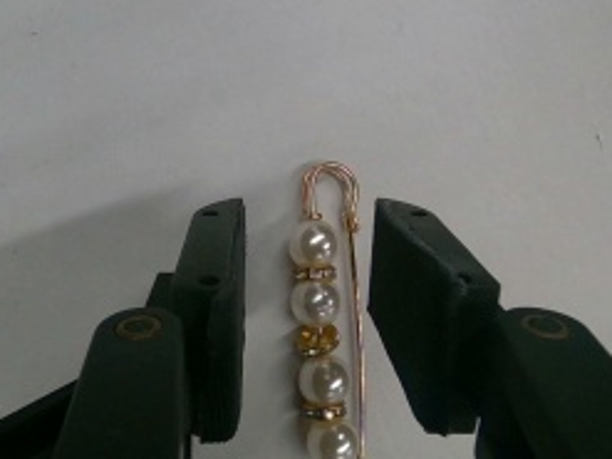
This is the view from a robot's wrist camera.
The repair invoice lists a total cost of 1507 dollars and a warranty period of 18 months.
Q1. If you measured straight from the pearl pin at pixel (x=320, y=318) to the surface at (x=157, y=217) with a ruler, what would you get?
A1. Approx. 4.4 centimetres

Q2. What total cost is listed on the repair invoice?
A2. The total cost listed is 1507 dollars.

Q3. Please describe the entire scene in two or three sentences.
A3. A gold-coloured pin decorated with white pearl-like beads and ornate gold-toned spacers lies on a plain, pale grey surface. Two dark gripper jaws are positioned on either side of it, and the lower end of the pin extends beyond the bottom edge of the picture.

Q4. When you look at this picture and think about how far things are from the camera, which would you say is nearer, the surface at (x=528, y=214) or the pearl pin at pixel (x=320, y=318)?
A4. The pearl pin at pixel (x=320, y=318)

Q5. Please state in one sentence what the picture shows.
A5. The picture shows a beaded, gold-coloured pin lying on a pale surface between the two dark jaws of a gripper.

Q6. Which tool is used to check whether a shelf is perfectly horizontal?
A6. A spirit level.

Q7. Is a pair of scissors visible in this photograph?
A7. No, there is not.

